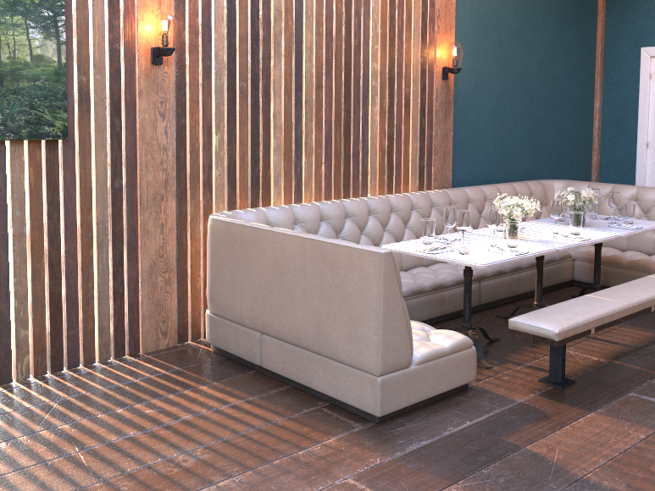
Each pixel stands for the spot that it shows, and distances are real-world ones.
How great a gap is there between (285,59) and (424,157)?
1681mm

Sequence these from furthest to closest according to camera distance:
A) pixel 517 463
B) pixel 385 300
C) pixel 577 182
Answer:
1. pixel 577 182
2. pixel 385 300
3. pixel 517 463

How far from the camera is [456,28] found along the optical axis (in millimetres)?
6414

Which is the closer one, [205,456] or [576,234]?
[205,456]

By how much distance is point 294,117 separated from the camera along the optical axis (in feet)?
17.4

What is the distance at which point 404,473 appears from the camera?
3.26 m

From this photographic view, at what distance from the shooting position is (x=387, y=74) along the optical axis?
5886mm

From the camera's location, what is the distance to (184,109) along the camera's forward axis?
4.71 meters

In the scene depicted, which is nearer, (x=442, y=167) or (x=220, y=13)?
(x=220, y=13)

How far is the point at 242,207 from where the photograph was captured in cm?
512

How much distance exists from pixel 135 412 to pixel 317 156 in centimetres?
238

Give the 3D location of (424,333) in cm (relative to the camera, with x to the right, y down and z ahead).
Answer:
(53, 48, 416)

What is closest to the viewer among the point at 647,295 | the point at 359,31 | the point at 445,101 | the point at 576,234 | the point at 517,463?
the point at 517,463

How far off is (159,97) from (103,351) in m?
1.58

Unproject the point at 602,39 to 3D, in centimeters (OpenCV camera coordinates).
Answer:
(301, -225, 797)

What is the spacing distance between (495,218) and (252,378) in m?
1.77

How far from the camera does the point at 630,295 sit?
4.68 m

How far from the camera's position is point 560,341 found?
400 cm

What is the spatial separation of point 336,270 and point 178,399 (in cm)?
110

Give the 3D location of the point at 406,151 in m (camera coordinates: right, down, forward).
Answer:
(0.65, -0.77, 6.14)

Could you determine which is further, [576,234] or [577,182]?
[577,182]

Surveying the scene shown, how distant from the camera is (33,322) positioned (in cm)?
429

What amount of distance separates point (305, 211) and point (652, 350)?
8.03ft
